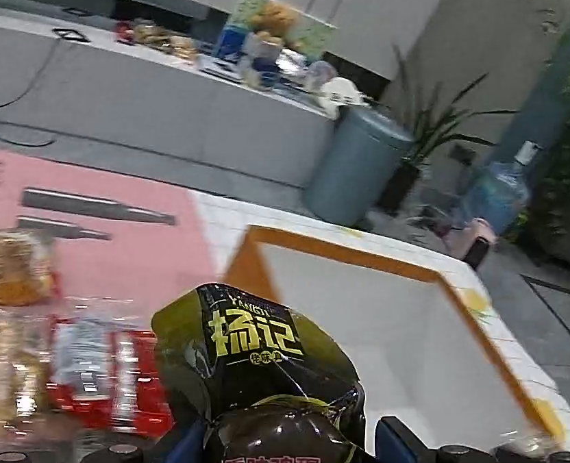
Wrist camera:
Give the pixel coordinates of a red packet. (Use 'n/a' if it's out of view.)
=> (x=107, y=372)
